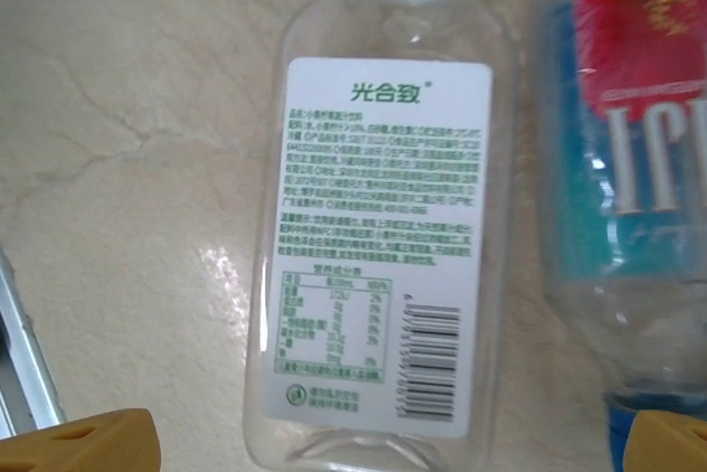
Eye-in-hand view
Prompt: Tearing strips off a print of this image starting at its top, which of the white-label bottle at (378,241) or the fiji bottle at (663,163) is torn away first?
Response: the fiji bottle

Prompt: Would cropping away the left half of this picture keep the fiji bottle at (663,163) in view?
Response: yes

Prompt: If horizontal pixel positions are counted from the image's left edge, is the fiji bottle at (663,163)'s value larger or smaller than the gripper's?
Response: larger

